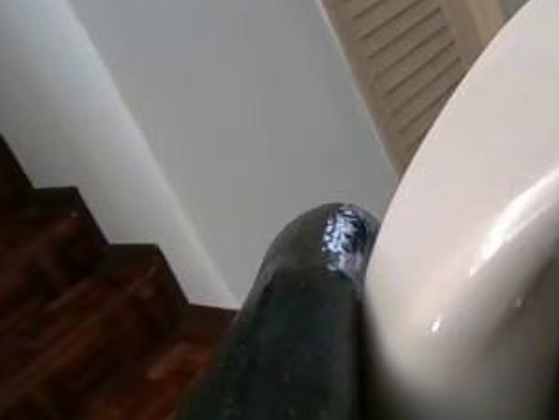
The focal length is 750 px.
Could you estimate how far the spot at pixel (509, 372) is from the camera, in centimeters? 6.1 cm
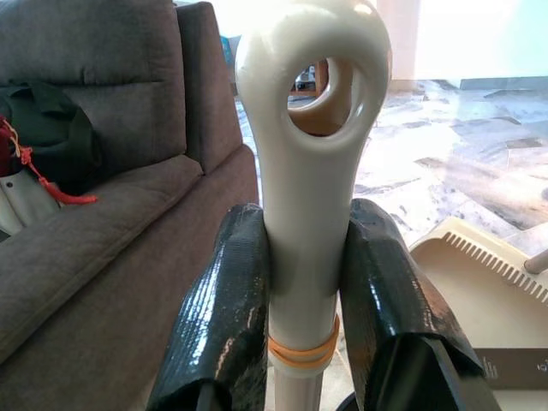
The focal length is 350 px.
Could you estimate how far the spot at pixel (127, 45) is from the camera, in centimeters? 75.5 cm
